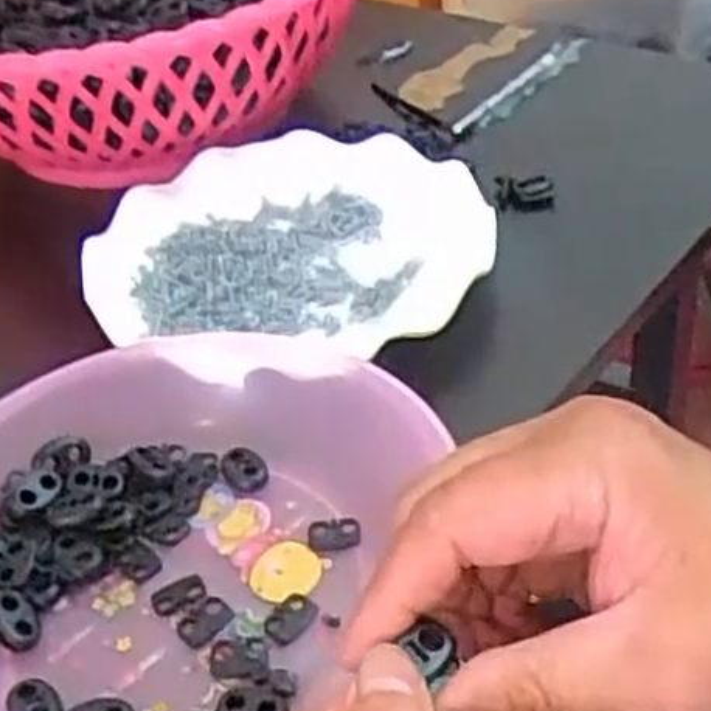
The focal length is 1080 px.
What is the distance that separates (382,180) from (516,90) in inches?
5.34

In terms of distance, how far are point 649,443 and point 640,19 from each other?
0.939 m

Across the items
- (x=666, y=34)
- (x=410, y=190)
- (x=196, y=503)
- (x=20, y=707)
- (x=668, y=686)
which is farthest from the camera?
(x=666, y=34)

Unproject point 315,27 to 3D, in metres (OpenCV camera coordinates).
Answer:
(-0.020, -0.167, 0.543)

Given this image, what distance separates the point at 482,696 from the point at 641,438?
0.223 feet

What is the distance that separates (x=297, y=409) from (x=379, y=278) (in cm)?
10.4

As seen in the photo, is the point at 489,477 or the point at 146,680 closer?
the point at 489,477

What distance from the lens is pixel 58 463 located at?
0.401 meters

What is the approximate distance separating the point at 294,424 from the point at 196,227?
0.514ft

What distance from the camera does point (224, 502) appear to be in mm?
396

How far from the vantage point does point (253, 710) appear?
0.326 m

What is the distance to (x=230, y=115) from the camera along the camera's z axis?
0.541 metres

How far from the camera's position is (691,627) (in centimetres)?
23.7

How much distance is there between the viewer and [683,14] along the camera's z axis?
1116mm

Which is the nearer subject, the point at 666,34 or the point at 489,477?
the point at 489,477

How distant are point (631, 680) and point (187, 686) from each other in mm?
157

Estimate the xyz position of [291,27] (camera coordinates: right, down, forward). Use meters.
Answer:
(-0.032, -0.162, 0.524)

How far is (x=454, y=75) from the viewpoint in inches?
25.47

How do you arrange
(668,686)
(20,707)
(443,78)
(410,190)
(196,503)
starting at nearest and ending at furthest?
1. (668,686)
2. (20,707)
3. (196,503)
4. (410,190)
5. (443,78)

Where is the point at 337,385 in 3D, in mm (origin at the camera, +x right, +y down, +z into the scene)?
(-7, 11, 404)

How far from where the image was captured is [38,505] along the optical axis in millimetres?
385

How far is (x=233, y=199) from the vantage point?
0.537 m
